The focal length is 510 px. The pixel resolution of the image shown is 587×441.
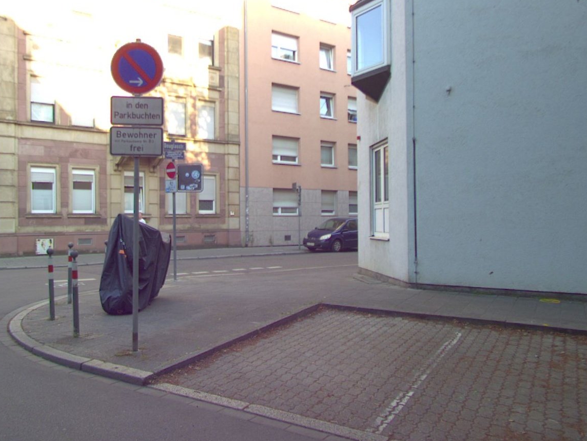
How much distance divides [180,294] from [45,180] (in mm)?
12529

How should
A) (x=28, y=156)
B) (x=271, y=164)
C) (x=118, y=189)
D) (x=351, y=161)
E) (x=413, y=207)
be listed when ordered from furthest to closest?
(x=351, y=161)
(x=271, y=164)
(x=118, y=189)
(x=28, y=156)
(x=413, y=207)

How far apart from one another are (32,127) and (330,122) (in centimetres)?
1665

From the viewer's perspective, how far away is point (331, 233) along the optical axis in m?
24.8

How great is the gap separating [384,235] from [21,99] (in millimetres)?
15077

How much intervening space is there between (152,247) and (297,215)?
20.5 meters

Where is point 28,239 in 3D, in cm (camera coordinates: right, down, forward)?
(-1030, 74, 1871)

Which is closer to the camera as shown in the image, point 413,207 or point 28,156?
point 413,207

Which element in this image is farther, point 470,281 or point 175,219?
point 175,219

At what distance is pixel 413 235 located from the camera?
10.1 metres

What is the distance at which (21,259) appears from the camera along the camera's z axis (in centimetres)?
1835

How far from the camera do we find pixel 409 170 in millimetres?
10155

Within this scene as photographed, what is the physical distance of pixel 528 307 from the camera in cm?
860

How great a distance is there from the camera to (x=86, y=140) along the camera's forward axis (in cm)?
2036

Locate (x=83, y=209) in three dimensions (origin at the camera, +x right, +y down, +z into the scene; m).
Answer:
(-8.83, -0.42, 20.56)

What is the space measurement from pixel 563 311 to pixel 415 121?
155 inches

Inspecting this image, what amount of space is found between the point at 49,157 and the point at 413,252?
15.4m

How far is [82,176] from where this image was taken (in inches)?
805

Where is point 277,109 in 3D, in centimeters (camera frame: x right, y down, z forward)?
(-88, -575, 2757)

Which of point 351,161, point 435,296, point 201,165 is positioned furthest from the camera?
point 351,161

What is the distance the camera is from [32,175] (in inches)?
749

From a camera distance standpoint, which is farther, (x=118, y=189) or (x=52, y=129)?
(x=118, y=189)

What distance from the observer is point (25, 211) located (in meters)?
18.7
